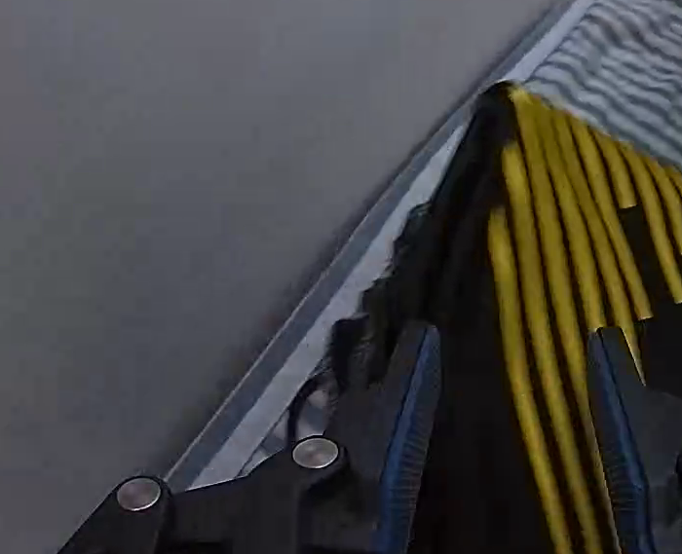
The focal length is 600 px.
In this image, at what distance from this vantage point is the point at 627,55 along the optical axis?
383 millimetres

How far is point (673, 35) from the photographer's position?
404 mm

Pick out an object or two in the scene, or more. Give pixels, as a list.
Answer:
- white wall (121, 6)

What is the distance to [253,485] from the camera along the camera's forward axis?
0.077 meters

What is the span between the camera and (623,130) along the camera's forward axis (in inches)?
13.42

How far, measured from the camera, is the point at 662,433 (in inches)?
3.03
